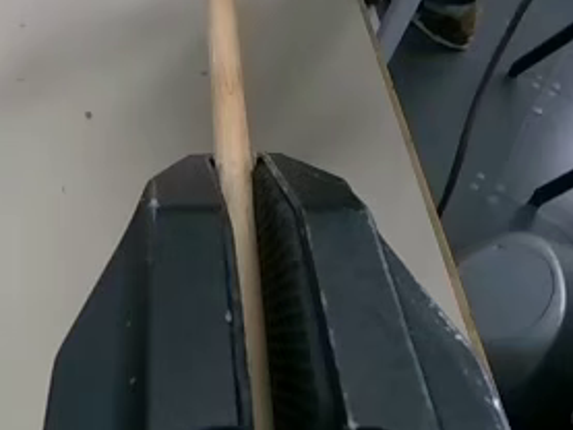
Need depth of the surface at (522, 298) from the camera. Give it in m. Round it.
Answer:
About 0.43 m
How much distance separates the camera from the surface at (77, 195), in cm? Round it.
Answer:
About 22 cm
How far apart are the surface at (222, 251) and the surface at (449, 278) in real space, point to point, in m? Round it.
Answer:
About 0.18 m
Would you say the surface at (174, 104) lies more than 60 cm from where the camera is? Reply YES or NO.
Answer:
NO
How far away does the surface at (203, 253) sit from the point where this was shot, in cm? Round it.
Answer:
About 7 cm
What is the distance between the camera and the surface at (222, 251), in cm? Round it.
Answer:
About 7 cm
